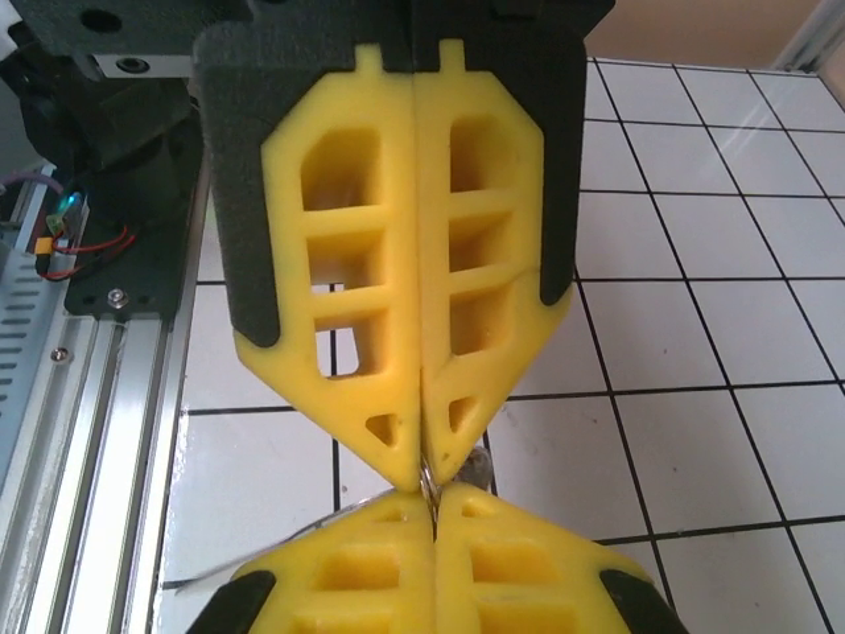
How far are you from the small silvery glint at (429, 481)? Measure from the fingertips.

About 1.0 cm.

